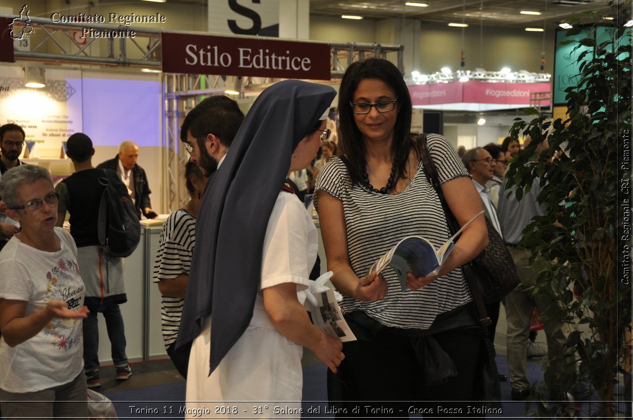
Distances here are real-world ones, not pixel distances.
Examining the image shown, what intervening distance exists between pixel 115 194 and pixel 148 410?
1.55 m

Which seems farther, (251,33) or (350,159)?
(251,33)

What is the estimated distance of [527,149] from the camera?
2219 mm

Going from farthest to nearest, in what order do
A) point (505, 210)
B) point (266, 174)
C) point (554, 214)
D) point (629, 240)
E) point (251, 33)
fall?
1. point (251, 33)
2. point (505, 210)
3. point (554, 214)
4. point (629, 240)
5. point (266, 174)

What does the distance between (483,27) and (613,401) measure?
1423cm

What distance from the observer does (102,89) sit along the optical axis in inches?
431

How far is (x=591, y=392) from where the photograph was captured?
6.84 ft

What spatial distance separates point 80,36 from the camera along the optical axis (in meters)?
7.23

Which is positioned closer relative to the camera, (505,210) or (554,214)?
(554,214)

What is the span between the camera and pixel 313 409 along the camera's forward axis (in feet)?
12.9

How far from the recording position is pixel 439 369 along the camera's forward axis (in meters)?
1.86

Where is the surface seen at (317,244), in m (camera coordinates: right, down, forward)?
(0.00, 0.08, 1.55)

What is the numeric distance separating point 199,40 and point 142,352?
9.54ft

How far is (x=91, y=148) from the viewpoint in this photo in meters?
4.77

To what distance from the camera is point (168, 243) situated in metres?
2.41

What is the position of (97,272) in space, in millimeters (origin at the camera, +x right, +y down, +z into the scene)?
(-1575, 453, 4664)

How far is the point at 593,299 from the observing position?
199 centimetres

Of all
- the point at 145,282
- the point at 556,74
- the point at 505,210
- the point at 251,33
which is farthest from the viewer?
the point at 556,74

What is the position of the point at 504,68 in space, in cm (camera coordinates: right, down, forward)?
(443, -334, 1529)

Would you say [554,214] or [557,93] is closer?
[554,214]

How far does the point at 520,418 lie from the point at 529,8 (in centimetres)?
1212

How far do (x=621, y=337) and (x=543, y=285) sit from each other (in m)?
0.31

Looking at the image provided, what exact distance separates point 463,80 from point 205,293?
41.1 feet
